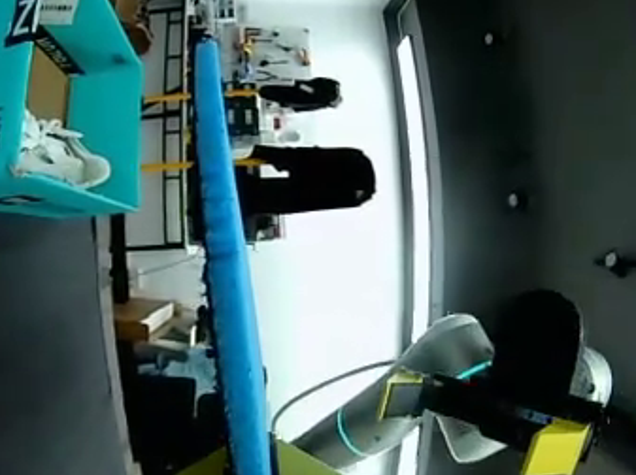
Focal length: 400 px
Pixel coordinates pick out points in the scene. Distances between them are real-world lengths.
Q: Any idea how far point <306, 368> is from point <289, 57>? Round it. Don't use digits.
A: Two hundred seventy-two centimetres.
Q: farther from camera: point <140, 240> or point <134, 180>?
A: Point <140, 240>.
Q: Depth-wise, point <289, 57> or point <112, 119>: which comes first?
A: Point <112, 119>.
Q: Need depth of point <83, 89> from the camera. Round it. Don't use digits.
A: Sixty-one centimetres.
